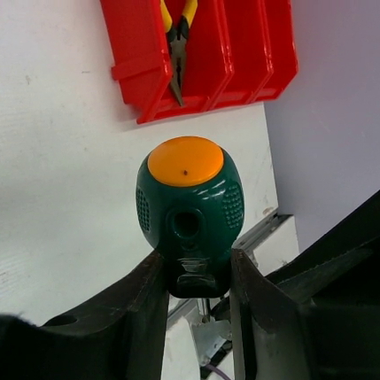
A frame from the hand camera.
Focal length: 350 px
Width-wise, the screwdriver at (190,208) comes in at 3.1 cm.
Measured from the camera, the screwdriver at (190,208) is 9.1 cm away.
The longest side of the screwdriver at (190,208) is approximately 5.1 cm.
